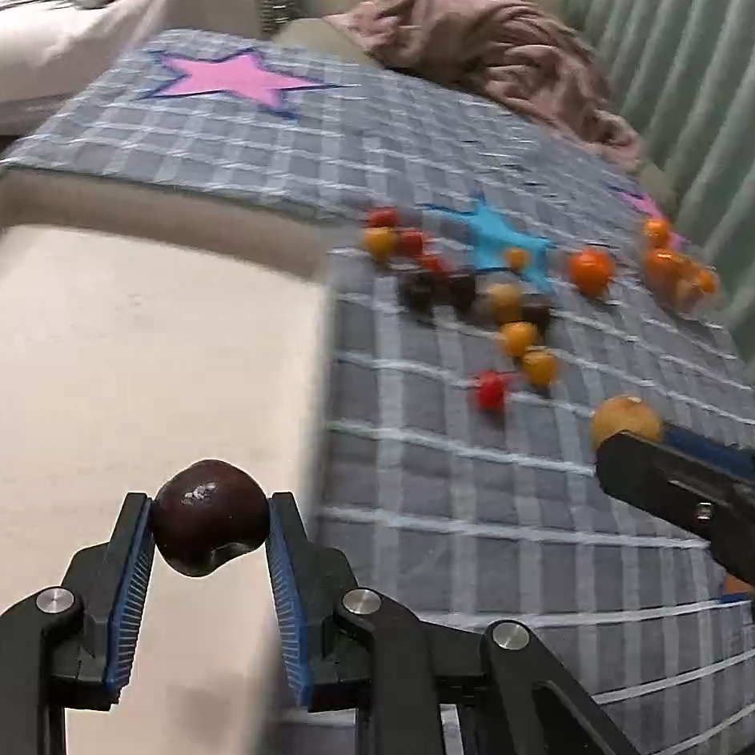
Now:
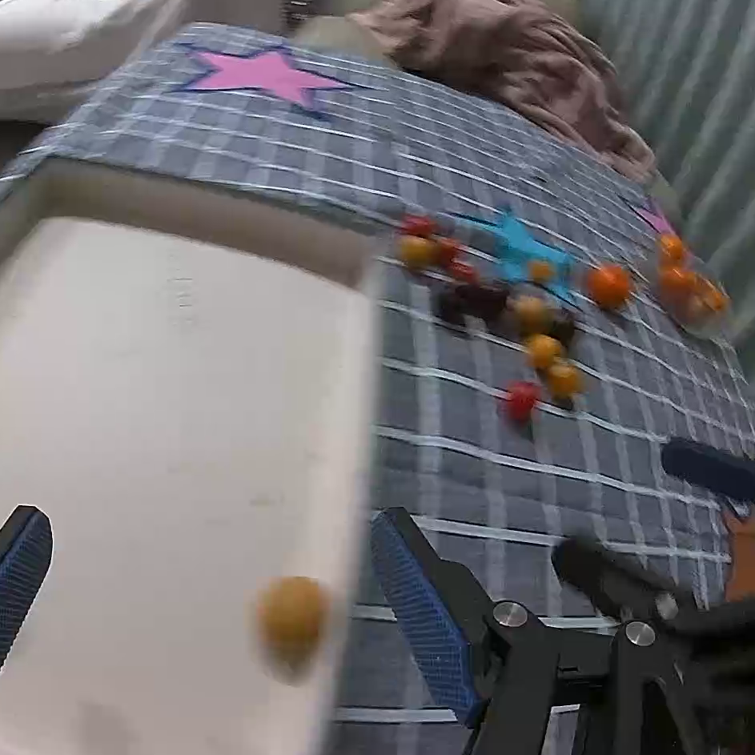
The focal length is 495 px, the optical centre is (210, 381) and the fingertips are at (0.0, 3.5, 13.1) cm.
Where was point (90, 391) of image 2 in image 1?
[42, 392]
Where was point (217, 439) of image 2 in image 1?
[164, 436]
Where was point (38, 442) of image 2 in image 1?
out of view
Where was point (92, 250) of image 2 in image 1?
[53, 255]
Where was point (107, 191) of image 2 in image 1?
[69, 198]
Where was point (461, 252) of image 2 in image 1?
[429, 242]
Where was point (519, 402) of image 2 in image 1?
[489, 391]
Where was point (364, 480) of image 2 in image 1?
[313, 476]
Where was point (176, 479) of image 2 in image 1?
[121, 477]
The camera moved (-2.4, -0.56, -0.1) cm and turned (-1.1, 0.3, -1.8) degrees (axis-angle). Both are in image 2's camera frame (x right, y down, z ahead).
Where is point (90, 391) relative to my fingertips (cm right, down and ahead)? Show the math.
Same point in image 1: (42, 392)
Lens distortion: too large to triangulate
Depth by eye ≈ 21.4 cm
Right of the camera = (x - centre x) × depth / focal length = (90 - 210) × 21.4 / 495 = -5.2 cm
Down from the camera = (y - centre y) × depth / focal length = (391 - 381) × 21.4 / 495 = 0.4 cm
From the fingertips = (right, down, depth) - fingertips = (-5.2, 0.4, 21.4) - (0.0, 3.5, 13.1) = (-5.2, -3.1, 8.3) cm
Between the fingers? no
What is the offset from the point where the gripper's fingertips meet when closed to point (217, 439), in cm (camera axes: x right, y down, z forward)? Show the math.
Same point in image 1: (164, 436)
Lens distortion: small
With the camera's turn undone = (164, 436) rotated by (1.1, -0.3, 1.8) degrees = (160, 425)
Shift in x = 160 - 217 = -57 px
Pixels from centre = 160 - 210 = -50 px
Depth = (focal length × move right - pixels from centre × move ahead) / shift = (495 × (-2.4) - (-50) × (-0.1)) / (-57) = (-1188 - 5) / (-57) = -1193 / (-57) = 20.9 cm
Right of the camera = (x - centre x) × depth / focal length = (217 - 210) × 20.9 / 495 = 0.3 cm
Down from the camera = (y - centre y) × depth / focal length = (439 - 381) × 20.9 / 495 = 2.4 cm
From the fingertips = (right, down, depth) - fingertips = (0.3, 2.4, 20.9) - (0.0, 3.5, 13.1) = (0.3, -1.1, 7.8) cm
Between the fingers? no
